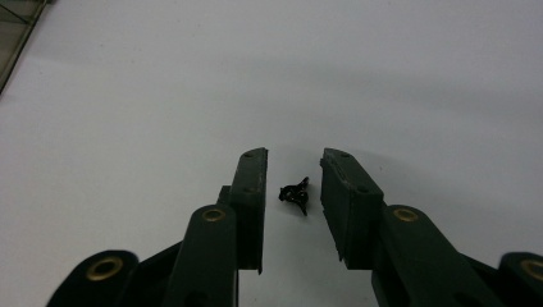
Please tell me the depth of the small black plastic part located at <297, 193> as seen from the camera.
about 0.119 m
